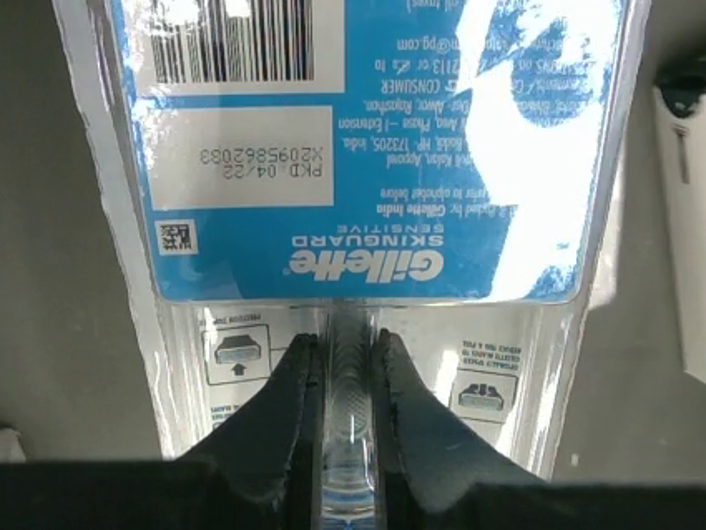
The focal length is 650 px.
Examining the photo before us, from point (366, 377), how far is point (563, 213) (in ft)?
0.177

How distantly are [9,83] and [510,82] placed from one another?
153 millimetres

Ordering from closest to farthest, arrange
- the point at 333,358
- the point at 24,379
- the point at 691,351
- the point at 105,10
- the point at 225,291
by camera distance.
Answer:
the point at 105,10 → the point at 225,291 → the point at 333,358 → the point at 24,379 → the point at 691,351

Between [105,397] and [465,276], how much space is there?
0.549ft

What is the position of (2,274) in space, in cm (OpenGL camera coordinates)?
(-11.3, -0.3, -20.7)

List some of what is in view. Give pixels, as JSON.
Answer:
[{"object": "blue-and-clear blister pack", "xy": [362, 82]}]

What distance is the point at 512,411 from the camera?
0.534 ft

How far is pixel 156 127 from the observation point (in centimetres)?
10.5

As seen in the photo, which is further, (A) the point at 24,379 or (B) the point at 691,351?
(B) the point at 691,351

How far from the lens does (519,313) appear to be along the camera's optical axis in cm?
14.8

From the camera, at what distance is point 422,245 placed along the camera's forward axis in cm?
11.7

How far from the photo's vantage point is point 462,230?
11.6cm

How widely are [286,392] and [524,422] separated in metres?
0.083

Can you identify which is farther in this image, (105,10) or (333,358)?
(333,358)

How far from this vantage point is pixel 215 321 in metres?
0.143

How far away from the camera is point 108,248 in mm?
217

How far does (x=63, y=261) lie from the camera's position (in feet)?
0.697

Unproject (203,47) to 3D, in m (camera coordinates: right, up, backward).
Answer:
(-0.023, 0.033, -0.099)
